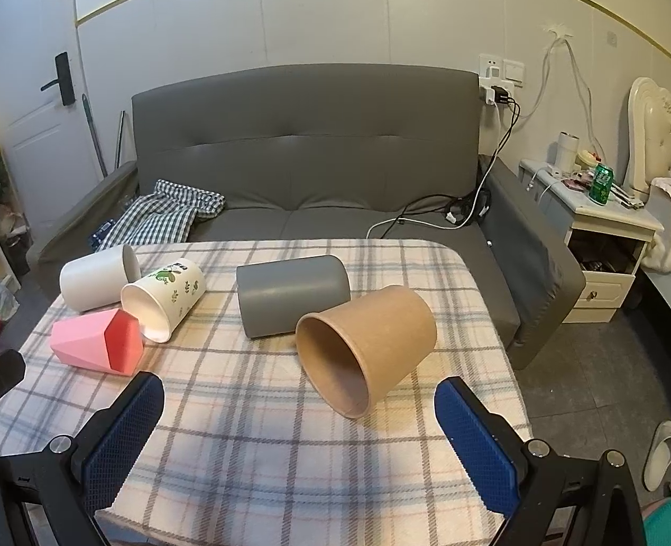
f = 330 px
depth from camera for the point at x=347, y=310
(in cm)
Roughly 23.0 centimetres
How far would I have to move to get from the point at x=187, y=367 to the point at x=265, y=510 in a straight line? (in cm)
Roughly 15.8 centimetres
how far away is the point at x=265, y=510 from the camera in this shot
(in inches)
Roughly 7.0 inches
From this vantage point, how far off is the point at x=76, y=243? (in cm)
Roughly 74.2 centimetres
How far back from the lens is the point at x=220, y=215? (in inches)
Roughly 37.7 inches
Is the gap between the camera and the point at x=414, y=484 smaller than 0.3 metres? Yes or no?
Yes
